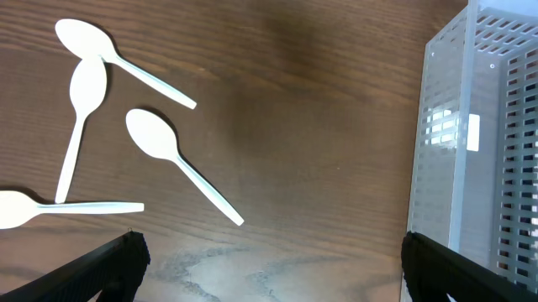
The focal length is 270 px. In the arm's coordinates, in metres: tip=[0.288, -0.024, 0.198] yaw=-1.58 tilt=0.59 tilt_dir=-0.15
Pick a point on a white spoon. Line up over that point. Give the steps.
White spoon: pixel (152, 133)
Going straight down, the gripper lands at: (252, 206)
Offset right in the image ≈ -0.111 m
Offset up in the image ≈ 0.077 m
Image right, in the arm's axes = (cos(yaw), sin(yaw)) = (cos(-1.58), sin(-1.58)) = (-0.009, -1.000)
Image up, in the arm's axes = (-sin(yaw), cos(yaw)) = (1.000, -0.009)
Move = offset right × image right + offset up × image up = -0.111 × (-0.009, -1.000) + 0.077 × (1.000, -0.009) = (0.078, 0.110) m
Goal = tip + move = (0.288, -0.024) + (0.078, 0.110) = (0.366, 0.086) m
Length of the move = √(0.078² + 0.110²) = 0.135 m
Lined up already (within 0.02 m)? 0.135 ≥ 0.02, so no
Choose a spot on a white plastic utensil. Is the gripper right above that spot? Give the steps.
White plastic utensil: pixel (21, 209)
Going straight down, the gripper lands at: (252, 206)
Offset right in the image ≈ -0.237 m
Offset up in the image ≈ -0.005 m
Image right, in the arm's axes = (cos(yaw), sin(yaw)) = (cos(-1.58), sin(-1.58)) = (-0.009, -1.000)
Image up, in the arm's axes = (-sin(yaw), cos(yaw)) = (1.000, -0.009)
Move = offset right × image right + offset up × image up = -0.237 × (-0.009, -1.000) + (-0.005) × (1.000, -0.009) = (-0.003, 0.237) m
Goal = tip + move = (0.288, -0.024) + (-0.003, 0.237) = (0.285, 0.213) m
Length of the move = √((-0.003)² + 0.237²) = 0.237 m
Lined up (within 0.02 m)? 0.237 ≥ 0.02, so no
